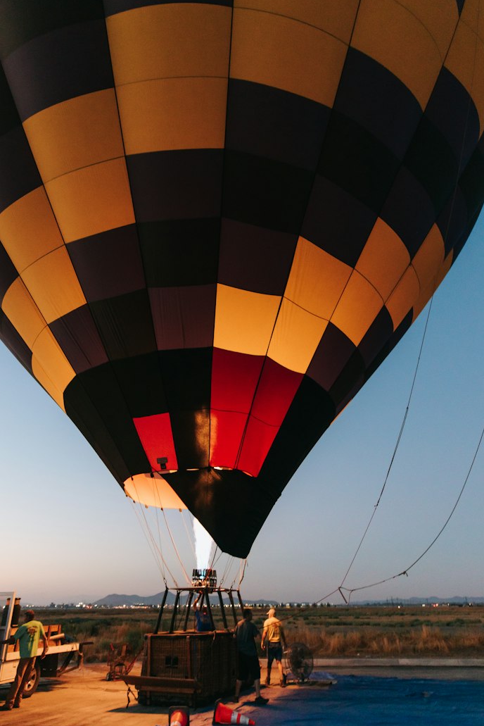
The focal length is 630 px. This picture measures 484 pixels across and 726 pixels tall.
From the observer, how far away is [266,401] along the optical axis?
780 cm

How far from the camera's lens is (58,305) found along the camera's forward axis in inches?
307

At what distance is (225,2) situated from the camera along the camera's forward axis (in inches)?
268

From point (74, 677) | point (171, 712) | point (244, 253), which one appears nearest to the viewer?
point (171, 712)

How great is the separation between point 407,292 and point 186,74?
4.41m

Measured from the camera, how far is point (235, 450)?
25.5ft

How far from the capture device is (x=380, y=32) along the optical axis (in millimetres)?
7325

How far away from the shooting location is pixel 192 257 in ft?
24.2

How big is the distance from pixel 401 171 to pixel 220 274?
2.77 metres

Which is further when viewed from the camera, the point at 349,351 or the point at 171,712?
the point at 349,351

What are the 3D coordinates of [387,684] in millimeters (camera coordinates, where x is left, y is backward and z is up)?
(-2024, -9241, -4487)

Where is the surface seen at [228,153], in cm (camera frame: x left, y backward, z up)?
(16, -717, 244)

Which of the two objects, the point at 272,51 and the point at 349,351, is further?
the point at 349,351

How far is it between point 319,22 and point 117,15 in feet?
7.53

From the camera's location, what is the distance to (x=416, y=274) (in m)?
9.20

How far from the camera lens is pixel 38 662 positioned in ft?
34.6

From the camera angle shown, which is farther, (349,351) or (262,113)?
(349,351)

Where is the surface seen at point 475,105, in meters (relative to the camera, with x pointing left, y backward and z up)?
(-3.25, -8.70, 3.59)

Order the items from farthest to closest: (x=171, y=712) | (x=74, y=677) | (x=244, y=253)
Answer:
(x=74, y=677) → (x=244, y=253) → (x=171, y=712)

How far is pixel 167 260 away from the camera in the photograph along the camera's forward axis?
290 inches

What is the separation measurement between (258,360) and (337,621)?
3718 cm

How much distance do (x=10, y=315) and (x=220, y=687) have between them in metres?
5.50

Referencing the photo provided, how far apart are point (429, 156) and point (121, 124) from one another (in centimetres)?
405
